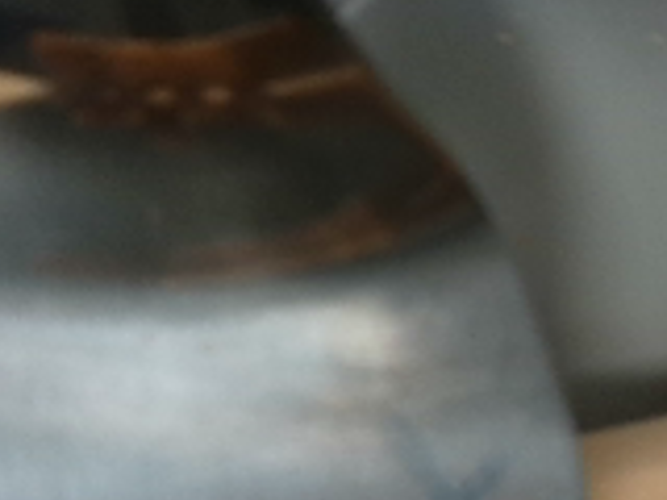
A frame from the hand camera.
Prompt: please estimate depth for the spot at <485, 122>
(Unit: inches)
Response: 4.3

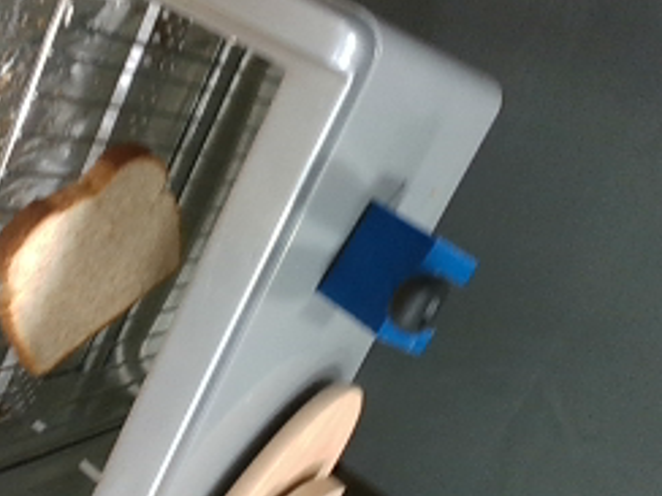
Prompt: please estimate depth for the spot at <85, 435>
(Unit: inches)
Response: 20.2

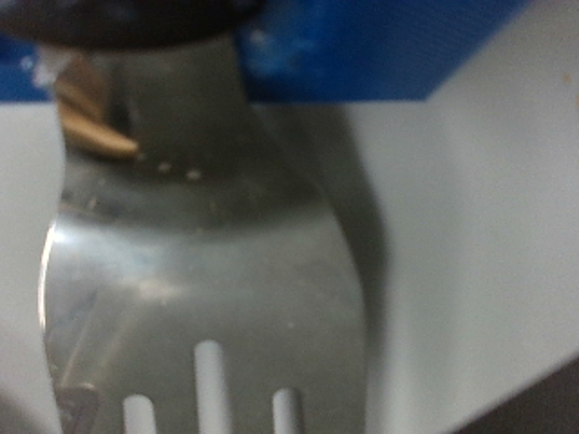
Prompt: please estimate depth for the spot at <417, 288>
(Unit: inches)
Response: 3.8

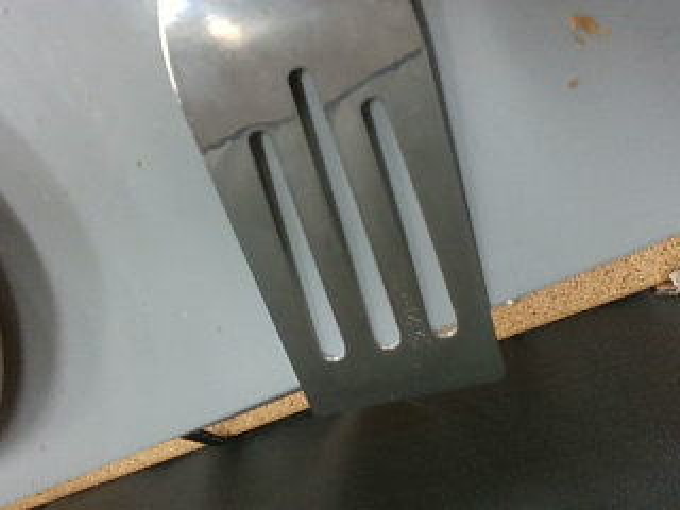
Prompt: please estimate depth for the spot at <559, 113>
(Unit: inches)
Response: 4.3

